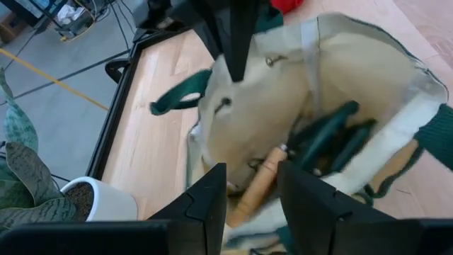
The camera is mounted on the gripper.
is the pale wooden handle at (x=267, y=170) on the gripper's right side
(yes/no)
Yes.
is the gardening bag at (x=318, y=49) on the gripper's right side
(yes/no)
Yes.
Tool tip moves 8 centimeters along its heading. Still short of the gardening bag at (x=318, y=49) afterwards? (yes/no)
Yes.
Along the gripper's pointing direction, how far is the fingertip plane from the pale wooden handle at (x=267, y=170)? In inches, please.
4.1 inches.
